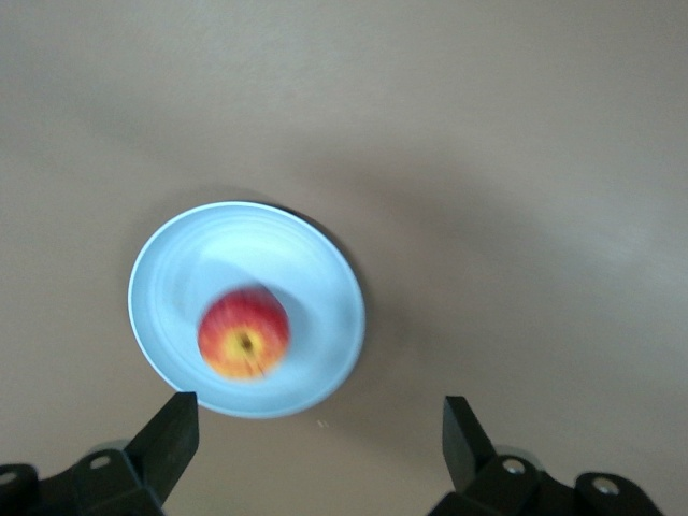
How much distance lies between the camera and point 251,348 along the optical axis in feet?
1.021

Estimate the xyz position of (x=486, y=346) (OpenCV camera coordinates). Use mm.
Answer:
(127, 77, 381)

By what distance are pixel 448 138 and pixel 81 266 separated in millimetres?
339

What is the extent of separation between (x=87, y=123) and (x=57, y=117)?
2.5 centimetres

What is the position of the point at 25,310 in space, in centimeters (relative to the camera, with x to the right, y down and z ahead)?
(-30.5, 4.5, 39.1)

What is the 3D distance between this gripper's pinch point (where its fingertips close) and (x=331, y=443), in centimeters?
28.6

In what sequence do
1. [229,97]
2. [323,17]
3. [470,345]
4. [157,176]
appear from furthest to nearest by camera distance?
[470,345]
[157,176]
[229,97]
[323,17]

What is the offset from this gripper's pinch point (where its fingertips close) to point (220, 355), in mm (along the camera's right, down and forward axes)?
(-84, 7, 145)

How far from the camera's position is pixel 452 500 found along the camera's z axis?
3.37 inches

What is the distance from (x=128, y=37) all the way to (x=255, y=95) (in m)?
0.104

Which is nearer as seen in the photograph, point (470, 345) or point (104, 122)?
point (104, 122)

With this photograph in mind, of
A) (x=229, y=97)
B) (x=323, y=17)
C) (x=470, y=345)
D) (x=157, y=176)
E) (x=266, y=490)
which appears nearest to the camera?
(x=323, y=17)

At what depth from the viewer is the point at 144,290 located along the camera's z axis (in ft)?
1.169

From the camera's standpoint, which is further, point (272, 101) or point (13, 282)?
point (13, 282)

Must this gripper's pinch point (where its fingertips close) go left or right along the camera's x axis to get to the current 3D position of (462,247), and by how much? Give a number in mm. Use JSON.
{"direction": "right", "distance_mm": 108}

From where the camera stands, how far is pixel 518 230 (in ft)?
1.137

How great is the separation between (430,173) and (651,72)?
17.5cm

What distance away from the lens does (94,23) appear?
312mm

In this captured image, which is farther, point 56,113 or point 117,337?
point 117,337

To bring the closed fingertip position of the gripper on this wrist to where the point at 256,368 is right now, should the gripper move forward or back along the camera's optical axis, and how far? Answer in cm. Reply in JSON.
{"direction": "forward", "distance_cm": 15.2}

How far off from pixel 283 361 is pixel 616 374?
0.309 metres

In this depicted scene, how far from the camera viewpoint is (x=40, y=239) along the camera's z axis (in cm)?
36.8

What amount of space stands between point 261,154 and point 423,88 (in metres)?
0.136

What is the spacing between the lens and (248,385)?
388 millimetres

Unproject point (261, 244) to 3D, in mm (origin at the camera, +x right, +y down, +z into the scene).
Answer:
(-73, -15, 353)

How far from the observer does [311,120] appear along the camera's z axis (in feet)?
1.073

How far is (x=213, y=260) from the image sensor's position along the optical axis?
361mm
